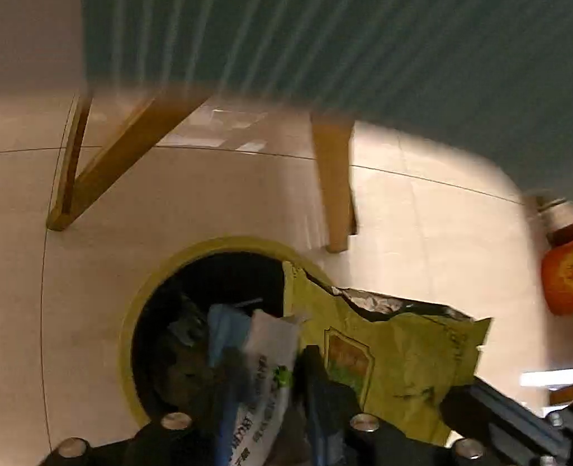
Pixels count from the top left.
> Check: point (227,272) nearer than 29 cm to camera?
No.
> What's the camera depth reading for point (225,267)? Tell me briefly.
Maybe 37.3 cm.
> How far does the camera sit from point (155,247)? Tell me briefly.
52.6 cm or so.
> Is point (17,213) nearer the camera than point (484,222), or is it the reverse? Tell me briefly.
Going with point (17,213).
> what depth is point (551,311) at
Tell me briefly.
Depth: 93.9 cm.
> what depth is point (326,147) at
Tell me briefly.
30.3 cm, roughly.
